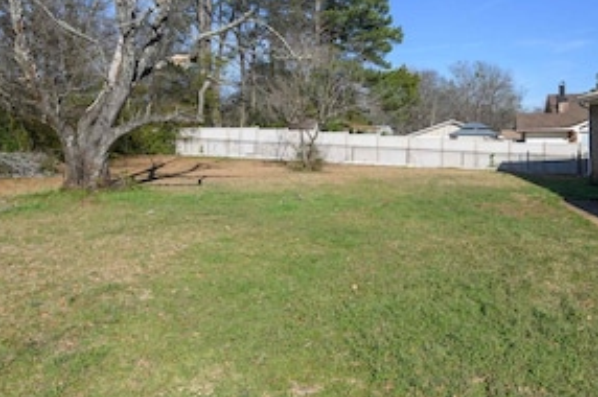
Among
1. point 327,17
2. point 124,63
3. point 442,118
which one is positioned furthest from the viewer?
point 442,118

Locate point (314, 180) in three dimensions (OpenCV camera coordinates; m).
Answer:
(0.58, -0.60, 15.65)

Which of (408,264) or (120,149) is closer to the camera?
(408,264)

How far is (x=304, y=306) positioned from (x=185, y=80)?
2345cm

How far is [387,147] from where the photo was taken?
2333 cm

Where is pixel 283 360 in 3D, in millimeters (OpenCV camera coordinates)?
(-57, 1028, 3727)

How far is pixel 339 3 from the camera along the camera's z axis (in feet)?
92.6

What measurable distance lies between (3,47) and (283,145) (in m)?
11.0

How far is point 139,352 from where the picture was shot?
4002mm

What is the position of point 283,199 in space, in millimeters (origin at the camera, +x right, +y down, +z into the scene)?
(-223, -52, 11324)

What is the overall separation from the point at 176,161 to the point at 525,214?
16.4 meters

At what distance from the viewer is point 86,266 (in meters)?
6.31

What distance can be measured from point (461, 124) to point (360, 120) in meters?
10.9

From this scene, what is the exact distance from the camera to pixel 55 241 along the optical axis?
25.0ft

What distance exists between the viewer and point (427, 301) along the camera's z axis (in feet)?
15.3

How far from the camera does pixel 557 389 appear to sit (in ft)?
10.1

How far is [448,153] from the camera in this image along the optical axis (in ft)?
73.2

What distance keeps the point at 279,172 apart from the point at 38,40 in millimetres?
8263

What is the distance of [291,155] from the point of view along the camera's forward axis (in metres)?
23.5

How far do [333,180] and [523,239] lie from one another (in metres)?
8.97

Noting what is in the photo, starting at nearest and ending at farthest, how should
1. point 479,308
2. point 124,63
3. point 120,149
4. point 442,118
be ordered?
point 479,308
point 124,63
point 120,149
point 442,118

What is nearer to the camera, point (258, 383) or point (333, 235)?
point (258, 383)

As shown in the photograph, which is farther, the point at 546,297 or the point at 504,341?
the point at 546,297
